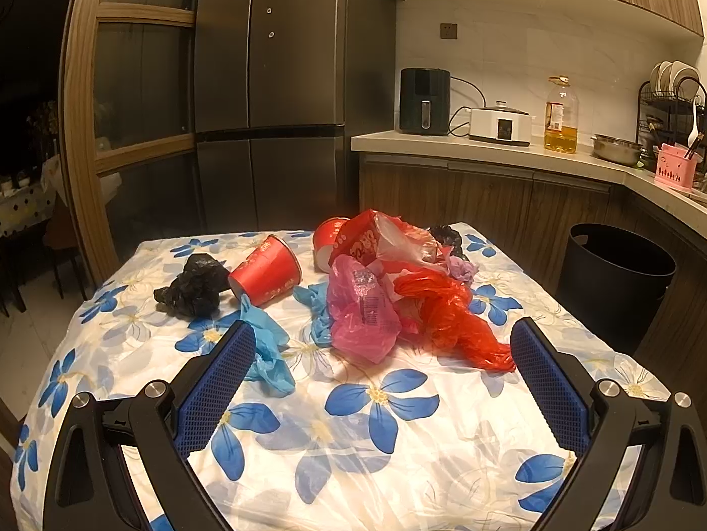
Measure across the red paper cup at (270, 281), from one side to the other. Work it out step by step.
Actual size ~ 7.0 cm
Opposite edges: (247, 256), (284, 295)
Size in the image = sqrt((284 - 247)**2 + (295 - 256)**2) = 54 px
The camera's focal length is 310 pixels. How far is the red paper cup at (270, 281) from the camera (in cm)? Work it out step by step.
Distance from the camera = focal length * actual size / size in the image = 310 * 7.0 / 54 = 40.2 cm
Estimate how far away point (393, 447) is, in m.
0.21
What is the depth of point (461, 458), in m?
0.21
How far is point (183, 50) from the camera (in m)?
1.03
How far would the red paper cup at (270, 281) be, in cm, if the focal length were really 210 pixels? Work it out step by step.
Distance from the camera = focal length * actual size / size in the image = 210 * 7.0 / 54 = 27.2 cm
